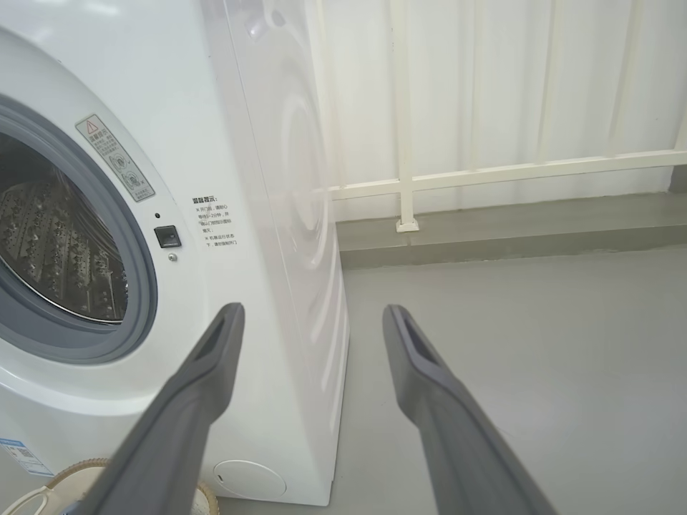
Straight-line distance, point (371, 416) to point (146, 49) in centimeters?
Measured point to point, point (371, 416) and point (146, 49) are 64.4 cm apart.
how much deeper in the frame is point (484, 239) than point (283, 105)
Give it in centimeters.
The front-to-back separation from point (283, 105) back to point (484, 239) is 71.5 cm.
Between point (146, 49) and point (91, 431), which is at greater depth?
Of point (146, 49) and point (91, 431), the one with the larger depth is point (91, 431).
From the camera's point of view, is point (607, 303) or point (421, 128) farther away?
From the camera's viewpoint, the farther of point (421, 128) and point (607, 303) is point (421, 128).
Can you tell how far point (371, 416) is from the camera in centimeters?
The estimated depth of point (371, 416) from the camera is 66.0 cm.
